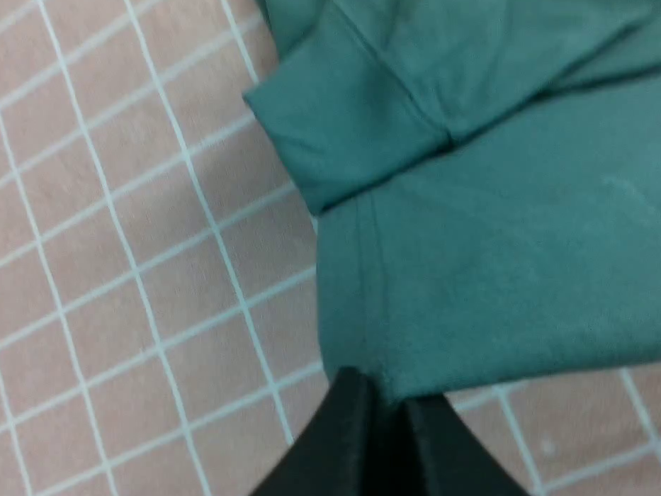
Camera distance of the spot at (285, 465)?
~83 mm
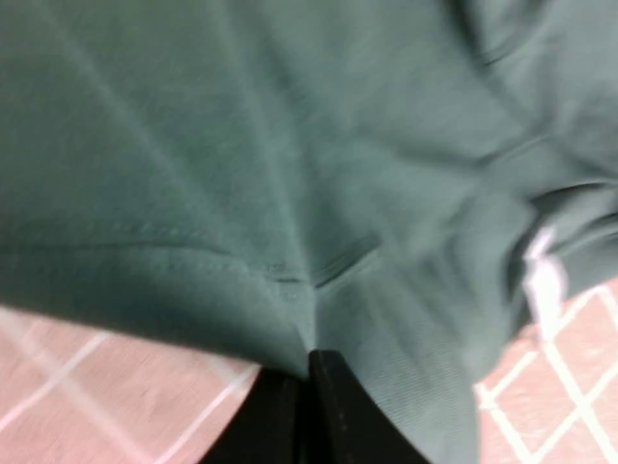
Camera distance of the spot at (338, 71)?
~227 mm
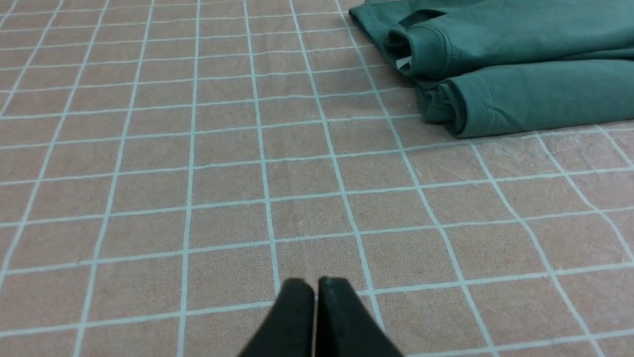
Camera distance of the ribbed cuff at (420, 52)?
~407 mm
